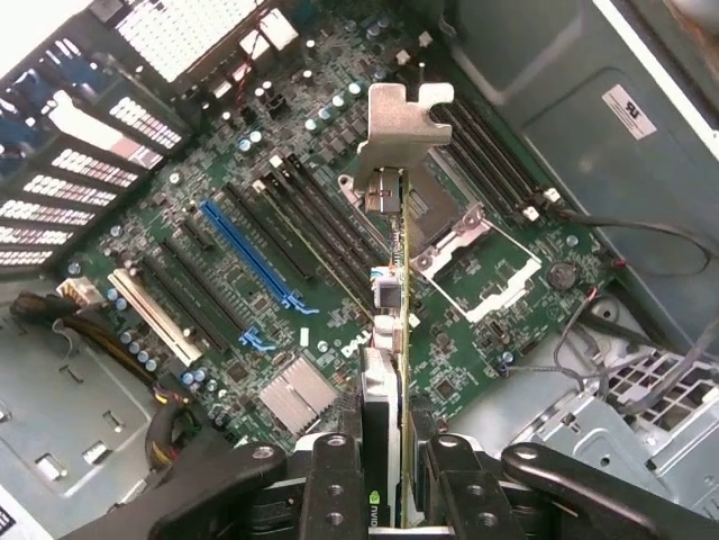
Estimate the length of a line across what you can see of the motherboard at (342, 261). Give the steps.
Physical size ≈ 30.8 cm
Opposite edges: (199, 401), (494, 113)
Size in the image = sqrt((494 - 199)^2 + (401 - 113)^2) = 412 px
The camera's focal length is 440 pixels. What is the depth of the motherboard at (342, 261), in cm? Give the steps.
Distance = focal length * physical size / size in the image = 440 * 30.8 / 412 = 32.9 cm
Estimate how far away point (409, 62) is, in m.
0.313
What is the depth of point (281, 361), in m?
0.332
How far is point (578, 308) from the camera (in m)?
0.339
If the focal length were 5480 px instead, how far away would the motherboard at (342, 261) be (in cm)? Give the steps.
Distance = focal length * physical size / size in the image = 5480 * 30.8 / 412 = 409.7 cm
